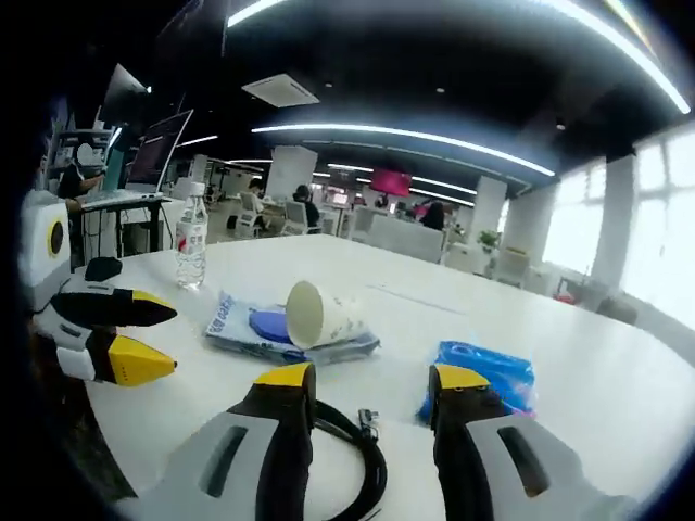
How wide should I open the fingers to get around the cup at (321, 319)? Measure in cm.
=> 8.6 centimeters
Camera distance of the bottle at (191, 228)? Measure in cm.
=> 27.9 centimeters
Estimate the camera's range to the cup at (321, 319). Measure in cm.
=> 21.1 centimeters
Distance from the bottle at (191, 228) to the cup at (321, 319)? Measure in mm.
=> 267 millimeters
